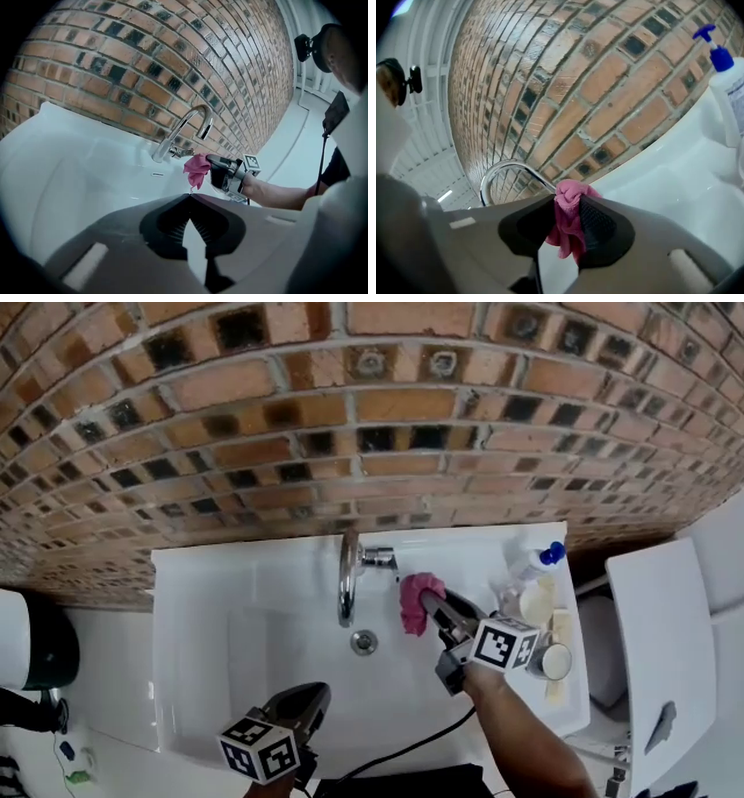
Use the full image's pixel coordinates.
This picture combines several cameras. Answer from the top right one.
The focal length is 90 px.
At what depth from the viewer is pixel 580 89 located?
17.9cm

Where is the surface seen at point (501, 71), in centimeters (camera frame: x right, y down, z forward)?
(-19.7, -24.9, 24.4)

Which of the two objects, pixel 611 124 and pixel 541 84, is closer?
pixel 611 124

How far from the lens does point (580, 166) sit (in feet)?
0.839

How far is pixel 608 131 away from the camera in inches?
7.40

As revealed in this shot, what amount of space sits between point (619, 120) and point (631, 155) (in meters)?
0.085

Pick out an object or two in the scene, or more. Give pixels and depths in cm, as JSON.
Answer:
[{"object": "faucet", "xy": [511, 162], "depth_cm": 21.4}, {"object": "cloth", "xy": [567, 223], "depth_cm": 9.6}]

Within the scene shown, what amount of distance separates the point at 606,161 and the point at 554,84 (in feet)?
0.732

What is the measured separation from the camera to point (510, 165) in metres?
0.212

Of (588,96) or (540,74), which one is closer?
(588,96)

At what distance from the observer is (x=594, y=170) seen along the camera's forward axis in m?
0.241

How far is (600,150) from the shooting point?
0.695 ft

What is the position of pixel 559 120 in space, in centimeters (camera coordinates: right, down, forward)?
(-0.3, -6.5, 23.0)

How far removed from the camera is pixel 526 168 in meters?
0.229

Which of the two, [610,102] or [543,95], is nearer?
[610,102]

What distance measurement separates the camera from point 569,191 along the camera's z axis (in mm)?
105

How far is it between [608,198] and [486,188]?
0.272 meters

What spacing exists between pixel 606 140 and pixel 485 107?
0.479 m
